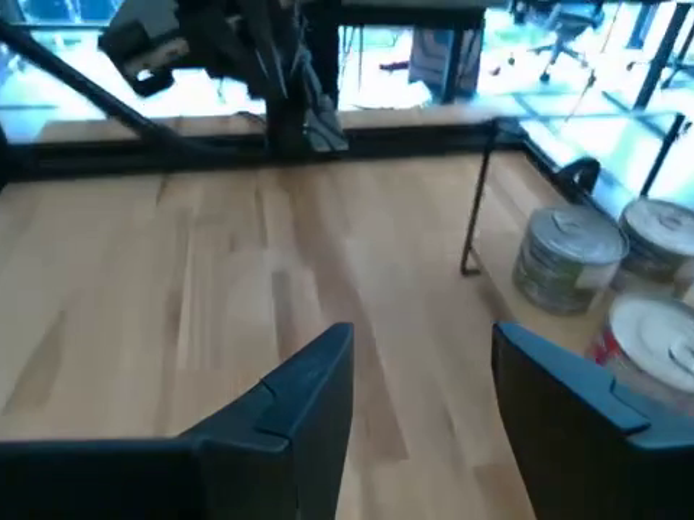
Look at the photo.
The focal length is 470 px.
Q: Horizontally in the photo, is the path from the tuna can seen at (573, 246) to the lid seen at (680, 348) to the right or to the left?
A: Right
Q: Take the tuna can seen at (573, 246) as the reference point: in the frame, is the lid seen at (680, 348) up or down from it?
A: Down
